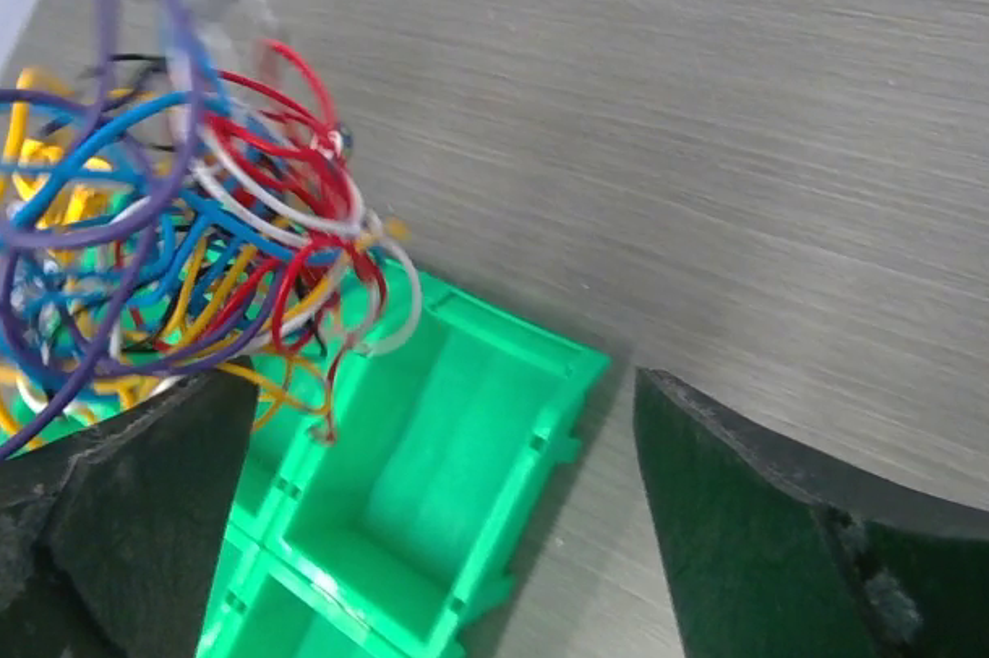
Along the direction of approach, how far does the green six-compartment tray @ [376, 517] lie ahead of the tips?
97 millimeters.
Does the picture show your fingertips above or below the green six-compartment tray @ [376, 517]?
Above.
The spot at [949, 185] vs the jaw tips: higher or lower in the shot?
Higher.
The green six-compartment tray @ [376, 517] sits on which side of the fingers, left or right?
Left.
